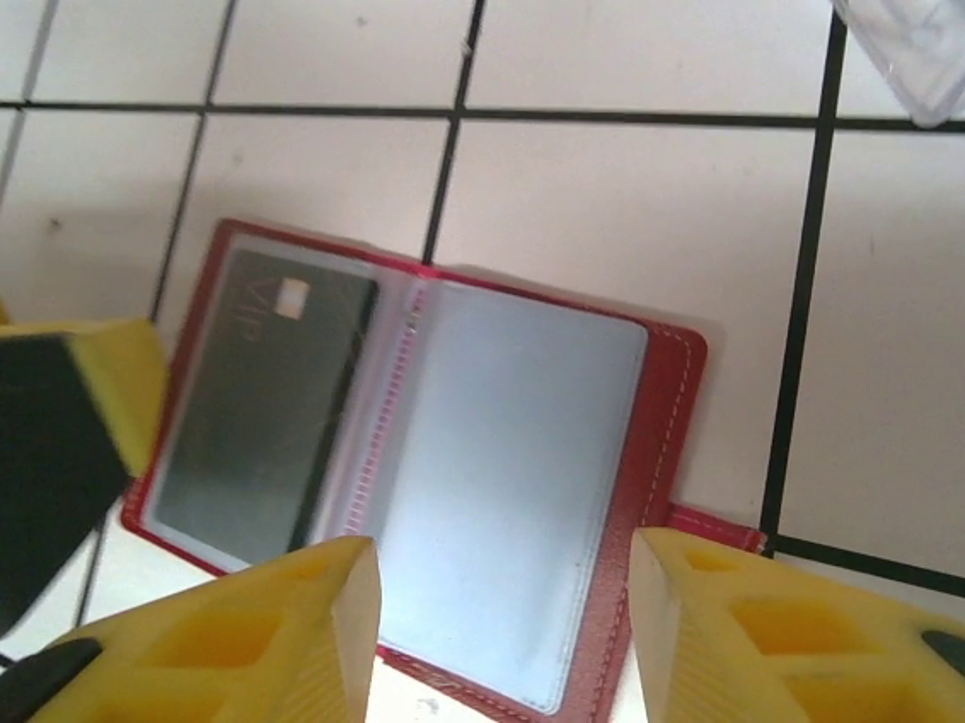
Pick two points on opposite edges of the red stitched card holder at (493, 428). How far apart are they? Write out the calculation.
Actual span ≈ 10.5 cm
Edges: (395, 665), (521, 288)
Span in pixels = √((521 − 395)² + (665 − 288)²) = 397 px
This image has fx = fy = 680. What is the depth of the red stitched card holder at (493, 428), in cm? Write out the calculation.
Depth = focal length × actual span / span in pixels = 680 × 10.5 / 397 = 18.0 cm
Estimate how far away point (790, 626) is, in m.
0.071
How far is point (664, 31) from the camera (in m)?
0.181
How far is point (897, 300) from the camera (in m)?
0.150
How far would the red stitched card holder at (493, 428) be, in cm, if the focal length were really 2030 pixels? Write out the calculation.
Depth = focal length × actual span / span in pixels = 2030 × 10.5 / 397 = 53.7 cm
